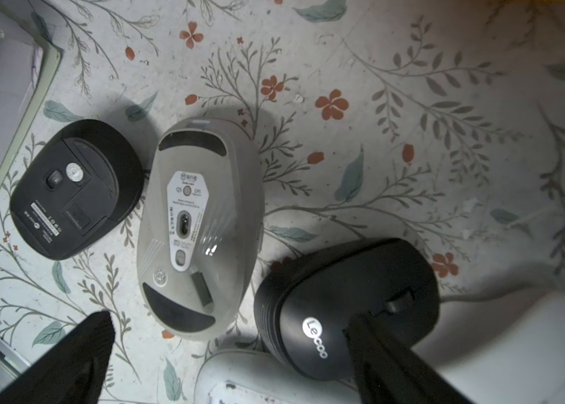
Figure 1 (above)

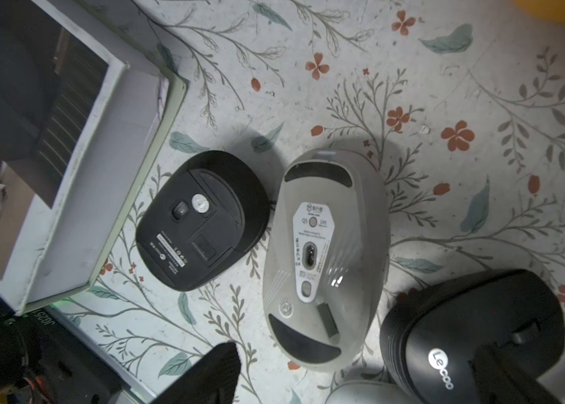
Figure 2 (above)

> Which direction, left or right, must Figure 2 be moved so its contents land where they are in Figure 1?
Left.
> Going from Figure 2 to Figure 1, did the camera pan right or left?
Right.
